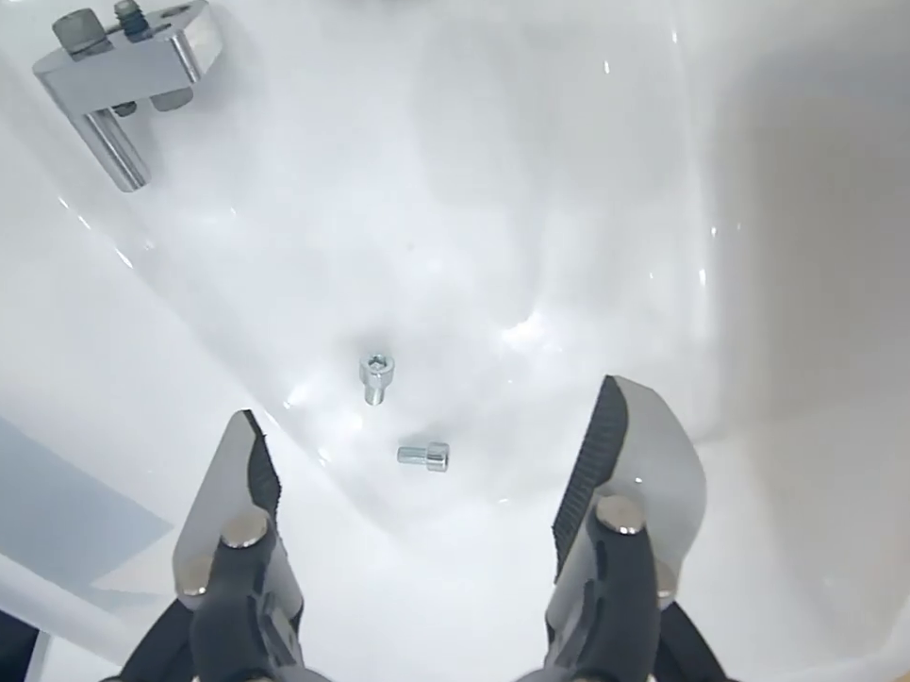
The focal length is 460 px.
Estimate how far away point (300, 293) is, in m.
0.161
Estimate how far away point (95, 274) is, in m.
0.153
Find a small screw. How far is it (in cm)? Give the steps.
Location: (434, 455)
Edge pixels: (397, 457), (448, 457)
Size in the image = 448 - 397 = 51 px
Physical size ≈ 2.4 cm
Distance from the camera = focal length · physical size / size in the image = 460 · 2.4 / 51 = 21.6 cm
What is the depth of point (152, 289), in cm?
15.8
